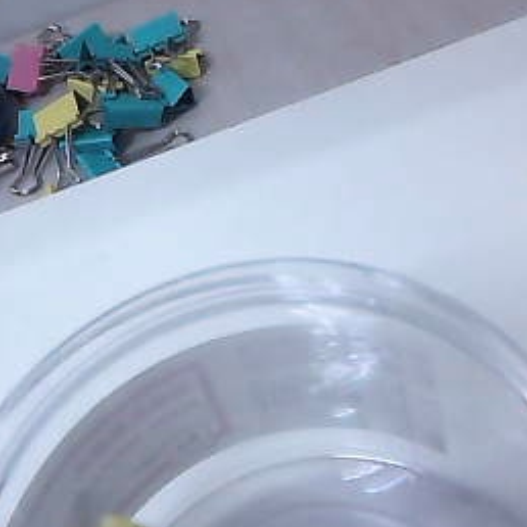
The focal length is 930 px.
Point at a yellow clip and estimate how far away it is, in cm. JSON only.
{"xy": [60, 113], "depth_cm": 41.7}
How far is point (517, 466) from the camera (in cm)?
19.4
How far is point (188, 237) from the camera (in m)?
0.28
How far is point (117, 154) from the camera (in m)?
0.41
